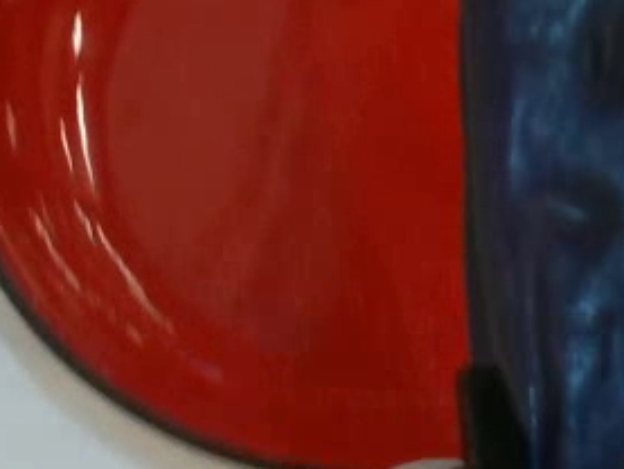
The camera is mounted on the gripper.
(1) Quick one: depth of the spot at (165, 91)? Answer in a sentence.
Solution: Its depth is about 15.9 inches.
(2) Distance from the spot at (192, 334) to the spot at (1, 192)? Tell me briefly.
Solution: About 2.5 inches, straight-line.
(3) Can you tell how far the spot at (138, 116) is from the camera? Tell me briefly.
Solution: Close to 15.8 inches.
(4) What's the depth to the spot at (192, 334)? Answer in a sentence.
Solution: That's 14.8 inches.
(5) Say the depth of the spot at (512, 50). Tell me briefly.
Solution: Around 6.5 inches.
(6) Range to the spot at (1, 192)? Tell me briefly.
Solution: 14.6 inches.
